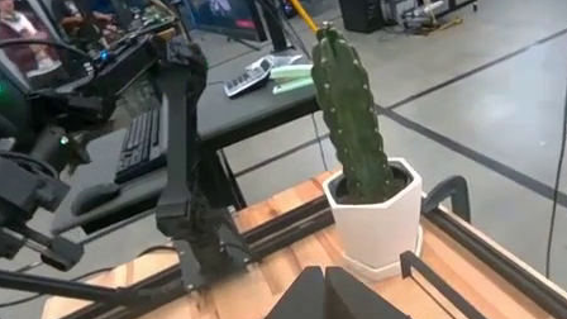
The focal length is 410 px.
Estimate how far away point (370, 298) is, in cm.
8.5
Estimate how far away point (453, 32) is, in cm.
413.0
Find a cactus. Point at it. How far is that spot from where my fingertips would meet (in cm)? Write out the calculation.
Where the fingertips would meet: at (330, 278), depth ≈ 10.9 cm
Cactus: at (338, 72), depth ≈ 48.6 cm
Ahead = object depth - fingertip depth = 48.6 - 10.9 = 37.7 cm
Right of the fingertips ≈ 4.6 cm
Down from the fingertips ≈ -17.9 cm
Straight-line distance = sqrt(ahead^2 + right^2 + down^2) = sqrt(37.7^2 + 4.6^2 + (-17.9)^2) = 42.0 cm
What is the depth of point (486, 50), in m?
3.530
